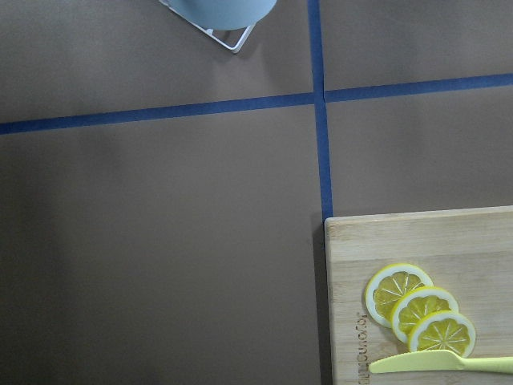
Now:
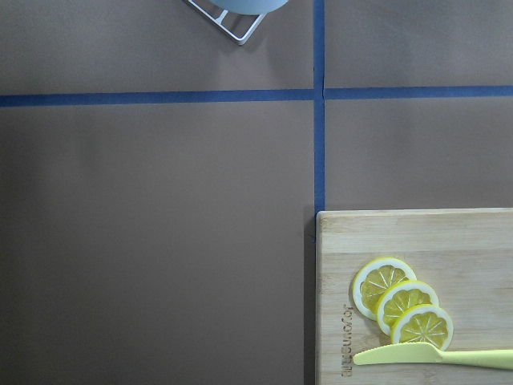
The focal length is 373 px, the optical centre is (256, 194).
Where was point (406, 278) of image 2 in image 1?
[422, 284]
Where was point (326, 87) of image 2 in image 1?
[327, 89]
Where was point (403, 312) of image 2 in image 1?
[420, 319]
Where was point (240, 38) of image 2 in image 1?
[233, 47]
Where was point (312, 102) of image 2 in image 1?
[312, 106]
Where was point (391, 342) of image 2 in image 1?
[409, 349]
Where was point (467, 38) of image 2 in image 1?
[479, 24]
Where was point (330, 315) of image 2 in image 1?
[344, 323]
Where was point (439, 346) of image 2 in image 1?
[461, 352]
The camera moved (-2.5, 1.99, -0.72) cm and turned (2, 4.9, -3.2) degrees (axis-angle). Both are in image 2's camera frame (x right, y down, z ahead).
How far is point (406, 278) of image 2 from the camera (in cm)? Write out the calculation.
Same point in image 1: (422, 284)
Lens distortion: small
Corrected for the turn = (422, 284) rotated by (-2, -4.9, 3.2) degrees = (381, 303)
Parallax in x = 381 - 406 = -25 px
Pixels from centre = 381 - 256 = 125 px
Depth = (focal length * move right - pixels from centre * move ahead) / parallax = (373 * (-2.5) - 125 * (-0.72)) / (-25) = (-932.5 - (-90)) / (-25) = -842.5 / (-25) = 33.7 cm
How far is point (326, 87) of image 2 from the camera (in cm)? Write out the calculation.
Same point in image 1: (327, 89)
Lens distortion: small
Corrected for the turn = (327, 89) rotated by (-2, -4.9, 3.2) degrees = (299, 107)
Parallax in x = 299 - 326 = -27 px
Pixels from centre = 299 - 256 = 43 px
Depth = (focal length * move right - pixels from centre * move ahead) / parallax = (373 * (-2.5) - 43 * (-0.72)) / (-27) = (-932.5 - (-30.96)) / (-27) = -901.54 / (-27) = 33.4 cm
